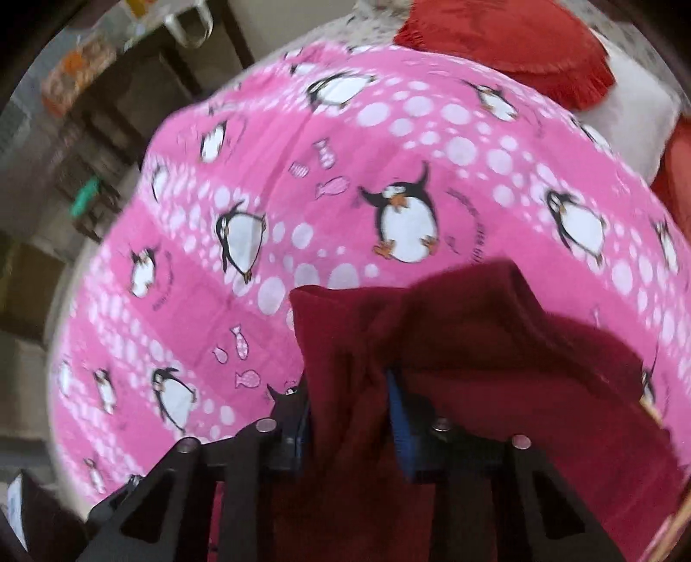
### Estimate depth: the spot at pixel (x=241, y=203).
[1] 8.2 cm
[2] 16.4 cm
2

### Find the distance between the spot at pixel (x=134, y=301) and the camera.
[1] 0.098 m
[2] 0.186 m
2

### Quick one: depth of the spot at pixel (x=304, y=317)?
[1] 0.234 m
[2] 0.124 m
2

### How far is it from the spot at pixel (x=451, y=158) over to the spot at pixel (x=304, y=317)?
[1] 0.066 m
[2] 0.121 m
2

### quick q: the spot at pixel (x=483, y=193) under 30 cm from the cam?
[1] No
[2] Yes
2

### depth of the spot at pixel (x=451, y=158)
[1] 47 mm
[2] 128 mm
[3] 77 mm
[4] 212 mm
2

